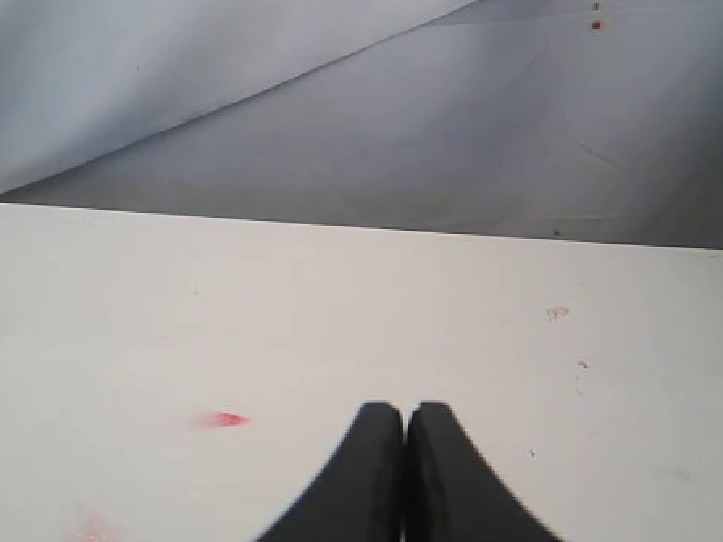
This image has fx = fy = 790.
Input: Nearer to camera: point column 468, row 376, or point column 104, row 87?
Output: point column 468, row 376
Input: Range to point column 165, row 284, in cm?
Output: 61.4 centimeters
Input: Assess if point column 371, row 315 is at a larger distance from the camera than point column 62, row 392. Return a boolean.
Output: true
